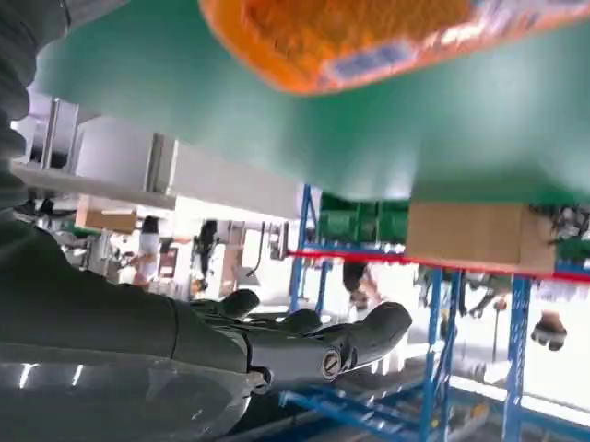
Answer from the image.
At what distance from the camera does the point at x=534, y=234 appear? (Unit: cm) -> 65.0 centimetres
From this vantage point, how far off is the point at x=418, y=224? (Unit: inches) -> 29.6 inches
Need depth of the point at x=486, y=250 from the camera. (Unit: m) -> 0.658 metres
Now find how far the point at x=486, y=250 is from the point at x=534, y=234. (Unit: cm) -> 8.3 centimetres
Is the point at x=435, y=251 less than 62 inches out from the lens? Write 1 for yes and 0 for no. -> 1
